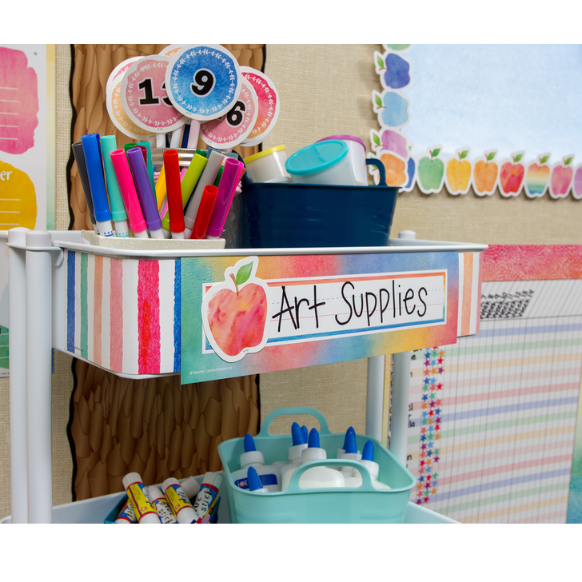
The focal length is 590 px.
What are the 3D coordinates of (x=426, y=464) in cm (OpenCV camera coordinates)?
(28, 35, 122)

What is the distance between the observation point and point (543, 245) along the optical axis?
125 centimetres

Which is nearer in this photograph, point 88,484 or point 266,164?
point 266,164

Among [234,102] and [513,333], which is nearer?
[234,102]

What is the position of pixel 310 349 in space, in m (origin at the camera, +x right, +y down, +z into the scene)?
(0.02, 0.06, 0.62)

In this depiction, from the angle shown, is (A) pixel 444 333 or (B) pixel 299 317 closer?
(B) pixel 299 317

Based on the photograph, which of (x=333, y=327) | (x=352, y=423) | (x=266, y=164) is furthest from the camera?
(x=352, y=423)

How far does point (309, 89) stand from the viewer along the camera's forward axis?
103 cm

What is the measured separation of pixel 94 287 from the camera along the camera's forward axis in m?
0.55

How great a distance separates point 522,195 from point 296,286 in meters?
0.80

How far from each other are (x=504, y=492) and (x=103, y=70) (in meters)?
1.16

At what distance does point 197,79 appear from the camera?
2.23 feet

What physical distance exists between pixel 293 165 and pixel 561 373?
2.93 ft

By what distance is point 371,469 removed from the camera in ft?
2.62

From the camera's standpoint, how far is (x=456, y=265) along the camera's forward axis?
74cm

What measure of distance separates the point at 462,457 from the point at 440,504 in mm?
107

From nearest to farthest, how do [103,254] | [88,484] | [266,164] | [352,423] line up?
[103,254] < [266,164] < [88,484] < [352,423]

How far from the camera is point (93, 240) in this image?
620 millimetres

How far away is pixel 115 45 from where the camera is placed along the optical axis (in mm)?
908

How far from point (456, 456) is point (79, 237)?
2.91ft

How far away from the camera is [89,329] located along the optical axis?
1.83ft

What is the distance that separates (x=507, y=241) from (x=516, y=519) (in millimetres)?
613

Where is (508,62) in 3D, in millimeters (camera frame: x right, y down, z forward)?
(434, -455, 1184)
